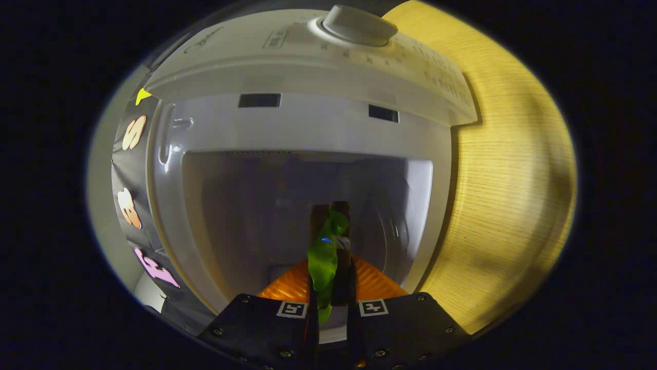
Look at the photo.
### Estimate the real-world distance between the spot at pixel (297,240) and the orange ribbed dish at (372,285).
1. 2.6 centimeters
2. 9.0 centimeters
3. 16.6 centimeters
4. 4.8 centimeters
3.

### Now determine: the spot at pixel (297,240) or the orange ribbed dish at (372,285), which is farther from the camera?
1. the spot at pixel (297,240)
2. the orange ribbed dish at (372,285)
1.

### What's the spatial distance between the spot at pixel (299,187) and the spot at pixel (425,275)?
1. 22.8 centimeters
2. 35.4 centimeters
1.

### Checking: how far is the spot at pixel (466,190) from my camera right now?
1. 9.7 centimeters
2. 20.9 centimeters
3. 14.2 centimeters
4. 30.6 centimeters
3.

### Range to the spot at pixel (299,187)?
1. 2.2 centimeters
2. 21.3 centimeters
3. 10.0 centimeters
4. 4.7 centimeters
2.

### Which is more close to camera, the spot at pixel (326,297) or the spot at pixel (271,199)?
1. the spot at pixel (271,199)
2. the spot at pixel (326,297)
2.

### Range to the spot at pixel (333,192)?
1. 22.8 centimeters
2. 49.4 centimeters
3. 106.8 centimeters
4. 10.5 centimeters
1.

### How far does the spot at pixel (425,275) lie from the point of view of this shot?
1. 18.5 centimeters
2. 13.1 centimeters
1.

